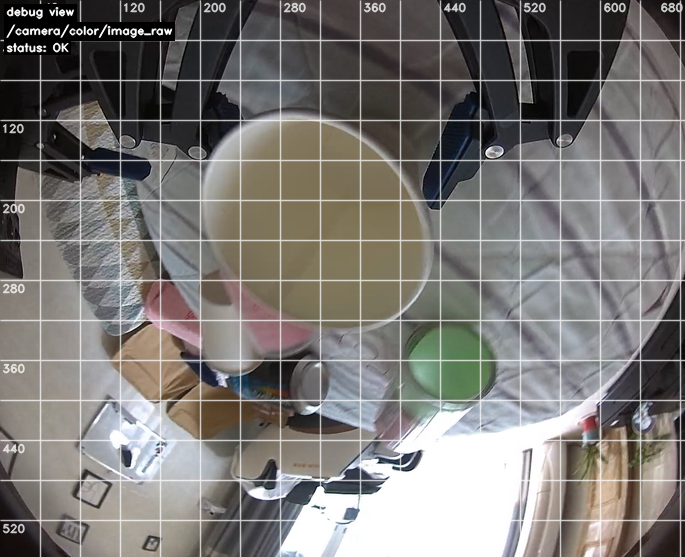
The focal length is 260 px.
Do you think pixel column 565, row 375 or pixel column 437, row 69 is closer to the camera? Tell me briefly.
Looks like pixel column 437, row 69.

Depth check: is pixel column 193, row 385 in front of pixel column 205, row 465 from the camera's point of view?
Yes.

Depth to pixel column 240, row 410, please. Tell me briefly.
It's 1649 millimetres away.

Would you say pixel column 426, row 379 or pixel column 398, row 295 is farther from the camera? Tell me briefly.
It's pixel column 426, row 379.

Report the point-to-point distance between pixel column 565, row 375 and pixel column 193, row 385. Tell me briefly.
Roughly 1685 millimetres.

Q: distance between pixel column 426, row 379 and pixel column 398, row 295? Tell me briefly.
Close to 89 millimetres.

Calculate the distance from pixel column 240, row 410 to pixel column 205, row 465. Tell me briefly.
About 669 millimetres, straight-line.

